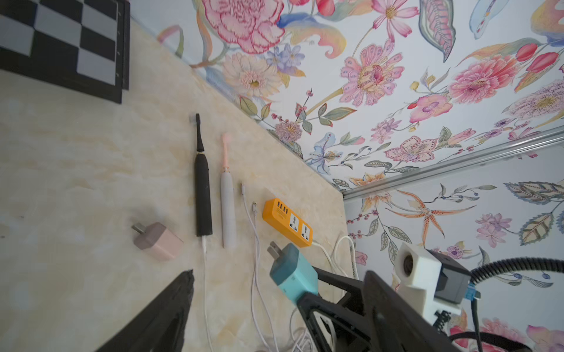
### which is deeper the white toothbrush at (228,210) or the orange power strip
orange power strip

### How far is the black toothbrush at (203,189) from me, looking through this camera (mm)? No need to be exact. Just the number.
335

### How much jaw opening does the orange power strip require (mm)? No need to be exact. Just the number.
58

